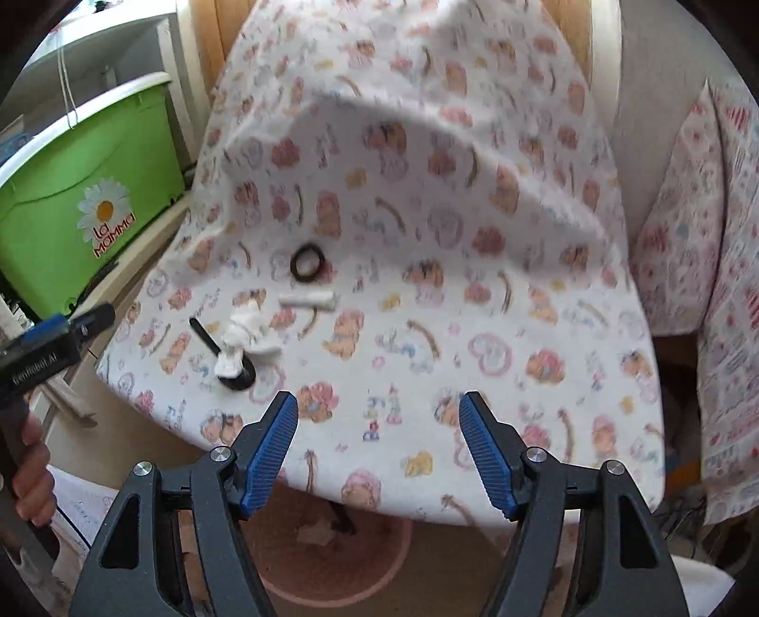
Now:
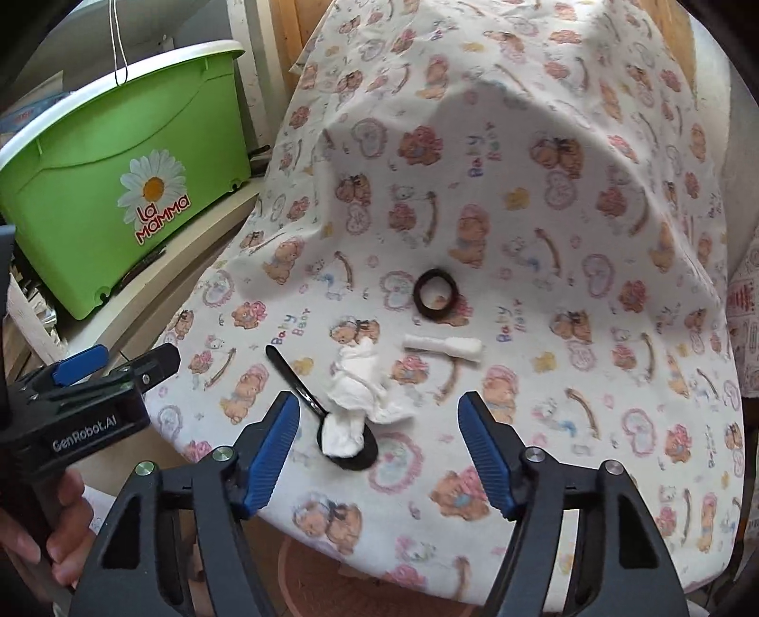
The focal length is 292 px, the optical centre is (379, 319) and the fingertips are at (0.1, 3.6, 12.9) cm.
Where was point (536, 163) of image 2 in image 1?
[368, 148]
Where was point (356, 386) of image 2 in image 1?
[239, 330]
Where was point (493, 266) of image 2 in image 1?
[349, 234]
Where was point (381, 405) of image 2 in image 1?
[254, 341]
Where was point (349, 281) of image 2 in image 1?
[248, 263]
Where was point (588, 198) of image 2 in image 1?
[419, 165]
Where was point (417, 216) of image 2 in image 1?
[290, 206]
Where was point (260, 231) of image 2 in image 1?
[188, 235]
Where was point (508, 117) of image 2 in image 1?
[341, 117]
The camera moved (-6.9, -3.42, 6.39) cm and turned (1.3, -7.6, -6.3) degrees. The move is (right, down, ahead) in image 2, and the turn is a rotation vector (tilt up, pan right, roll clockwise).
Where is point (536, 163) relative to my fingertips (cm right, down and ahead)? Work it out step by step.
Match in image 1: (368, 148)
Lens distortion: too large to triangulate
Depth ≈ 15.3 cm
Right of the camera ≈ 10.5 cm
Down from the camera ≈ -10.4 cm
From the fingertips = (right, down, depth) - fingertips = (10.5, -10.4, 15.3) - (0.1, 3.6, 12.9) = (10.4, -14.0, 2.4) cm
Would the fingertips close on that exact spot? no
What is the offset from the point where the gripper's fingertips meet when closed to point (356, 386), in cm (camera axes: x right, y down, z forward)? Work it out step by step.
Match in image 1: (239, 330)
Lens distortion: too large to triangulate
Depth ≈ 15.5 cm
Right of the camera = (x - centre x) × depth / focal length = (356 - 379) × 15.5 / 292 = -1.2 cm
Down from the camera = (y - centre y) × depth / focal length = (386 - 319) × 15.5 / 292 = 3.6 cm
From the fingertips = (right, down, depth) - fingertips = (-1.2, 3.6, 15.5) - (0.1, 3.6, 12.9) = (-1.3, 0.0, 2.6) cm
Would the fingertips close on that exact spot? no
